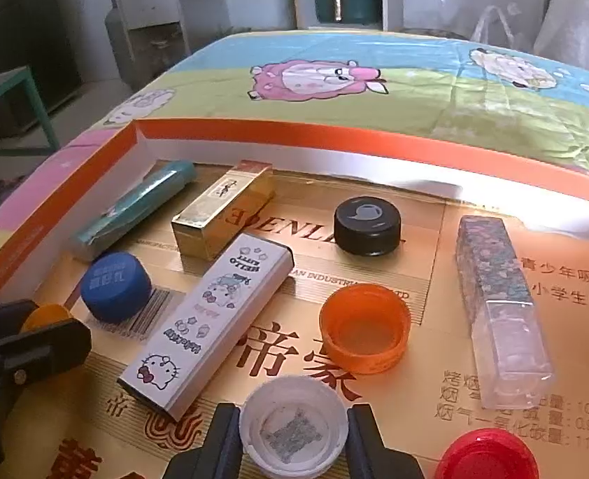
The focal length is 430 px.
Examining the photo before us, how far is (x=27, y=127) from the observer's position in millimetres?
2120

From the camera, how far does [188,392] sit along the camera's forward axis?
0.128 m

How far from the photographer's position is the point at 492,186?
0.632ft

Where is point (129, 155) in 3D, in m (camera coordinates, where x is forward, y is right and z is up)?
(0.250, -0.101, 0.054)

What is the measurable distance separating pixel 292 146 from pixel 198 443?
0.505 feet

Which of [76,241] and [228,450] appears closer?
[228,450]

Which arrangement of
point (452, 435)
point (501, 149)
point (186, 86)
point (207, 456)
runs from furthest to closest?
point (186, 86) > point (501, 149) > point (452, 435) > point (207, 456)

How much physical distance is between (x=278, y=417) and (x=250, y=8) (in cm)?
199.4

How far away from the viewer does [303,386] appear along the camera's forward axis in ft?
0.384

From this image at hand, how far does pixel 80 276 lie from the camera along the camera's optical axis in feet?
0.619

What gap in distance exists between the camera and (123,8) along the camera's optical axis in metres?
1.635

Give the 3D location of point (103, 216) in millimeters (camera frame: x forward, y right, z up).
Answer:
(203, -95, 14)

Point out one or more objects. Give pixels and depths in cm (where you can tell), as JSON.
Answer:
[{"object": "red cap", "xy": [487, 473], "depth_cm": 10.1}, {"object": "black cap", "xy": [368, 225], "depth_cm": 18.1}, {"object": "orange cap", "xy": [365, 326], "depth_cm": 14.6}, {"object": "speckled clear box", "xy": [501, 309]}, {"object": "white cap", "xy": [293, 435], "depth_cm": 11.1}, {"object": "white cartoon box", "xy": [208, 319], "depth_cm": 14.5}]

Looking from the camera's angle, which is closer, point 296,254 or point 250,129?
point 296,254

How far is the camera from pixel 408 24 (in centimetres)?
170.0

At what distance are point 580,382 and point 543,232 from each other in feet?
0.270

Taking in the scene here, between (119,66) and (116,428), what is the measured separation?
2.381 metres

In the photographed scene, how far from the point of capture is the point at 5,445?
0.425 feet
